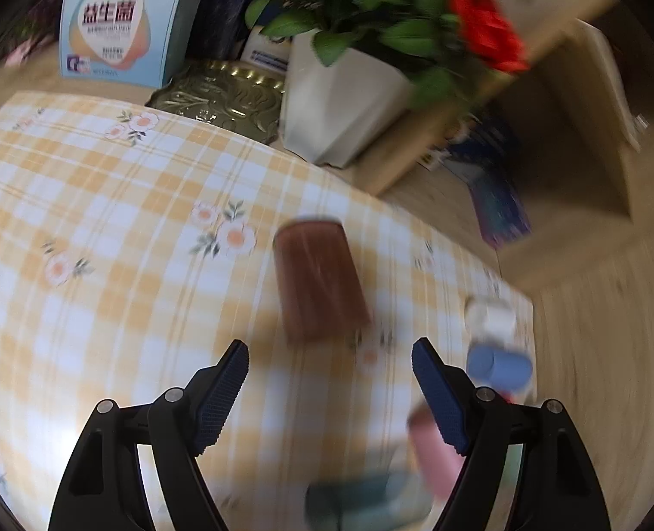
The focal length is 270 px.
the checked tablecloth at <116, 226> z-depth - 179 mm.
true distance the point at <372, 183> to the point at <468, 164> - 411 mm.
